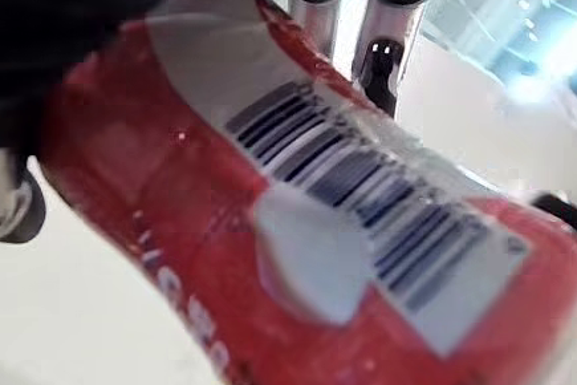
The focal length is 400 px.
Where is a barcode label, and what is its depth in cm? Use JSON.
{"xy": [360, 193], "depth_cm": 7.0}
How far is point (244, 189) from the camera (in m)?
0.072
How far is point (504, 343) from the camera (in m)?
0.063
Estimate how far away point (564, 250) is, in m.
0.070
